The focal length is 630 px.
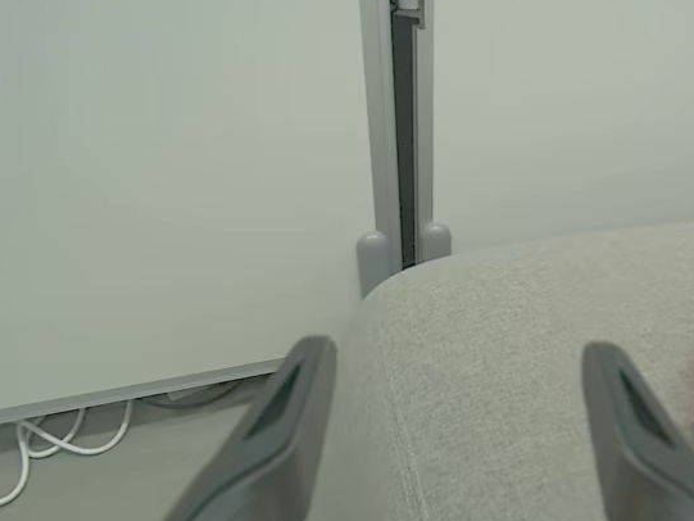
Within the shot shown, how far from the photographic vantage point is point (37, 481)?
79.8cm

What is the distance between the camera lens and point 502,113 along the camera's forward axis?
734mm

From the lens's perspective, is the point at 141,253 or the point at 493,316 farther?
the point at 141,253

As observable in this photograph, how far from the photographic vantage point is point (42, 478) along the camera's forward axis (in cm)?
80.5

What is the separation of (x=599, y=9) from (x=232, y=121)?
1.374 feet

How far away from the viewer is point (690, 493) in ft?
0.217

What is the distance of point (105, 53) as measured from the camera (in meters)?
0.653

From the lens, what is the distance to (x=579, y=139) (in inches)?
29.84

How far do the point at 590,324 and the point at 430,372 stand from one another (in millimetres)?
100

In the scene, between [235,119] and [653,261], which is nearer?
[653,261]

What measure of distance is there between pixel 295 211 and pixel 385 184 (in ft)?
0.355

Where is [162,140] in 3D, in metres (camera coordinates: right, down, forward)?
(-0.184, -0.120, 0.695)

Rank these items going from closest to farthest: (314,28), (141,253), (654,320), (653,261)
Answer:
(654,320) < (653,261) < (314,28) < (141,253)

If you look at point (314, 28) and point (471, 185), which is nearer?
point (314, 28)

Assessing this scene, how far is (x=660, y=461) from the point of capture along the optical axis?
0.071m

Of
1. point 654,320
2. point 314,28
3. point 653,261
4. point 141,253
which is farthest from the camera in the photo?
point 141,253

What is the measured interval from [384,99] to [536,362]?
0.446 meters

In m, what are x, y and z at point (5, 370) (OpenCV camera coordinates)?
(-0.388, 0.129, 0.783)

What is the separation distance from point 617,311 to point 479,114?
42.1 cm

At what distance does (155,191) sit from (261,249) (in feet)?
0.413

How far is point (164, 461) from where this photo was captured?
0.808m

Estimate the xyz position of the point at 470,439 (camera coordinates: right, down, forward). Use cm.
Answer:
(6.0, 8.9, 30.0)

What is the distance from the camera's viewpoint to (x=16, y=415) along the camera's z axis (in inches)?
31.94
